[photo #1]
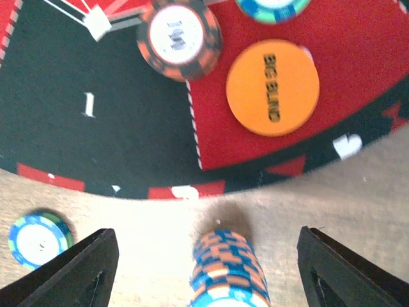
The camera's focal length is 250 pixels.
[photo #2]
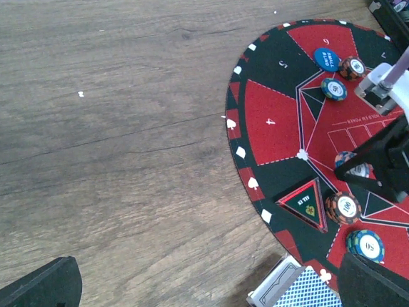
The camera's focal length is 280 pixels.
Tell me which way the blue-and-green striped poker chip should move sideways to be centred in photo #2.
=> Left
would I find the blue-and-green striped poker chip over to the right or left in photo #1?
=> Right
